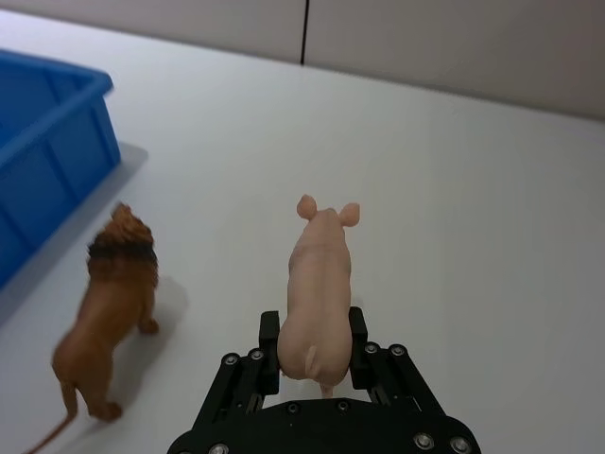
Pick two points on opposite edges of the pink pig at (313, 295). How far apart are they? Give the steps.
Actual size ≈ 2.7 cm
Edges: (287, 292), (350, 300)
Apparent size = √((350 - 287)² + (300 - 292)²) = 64 px
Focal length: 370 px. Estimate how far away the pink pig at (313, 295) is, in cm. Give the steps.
Depth = focal length · actual size / apparent size = 370 · 2.7 / 64 = 15.6 cm
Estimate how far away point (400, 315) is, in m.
0.232
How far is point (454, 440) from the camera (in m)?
0.096
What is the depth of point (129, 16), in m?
0.470
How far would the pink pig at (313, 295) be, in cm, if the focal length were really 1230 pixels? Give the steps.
Depth = focal length · actual size / apparent size = 1230 · 2.7 / 64 = 51.9 cm
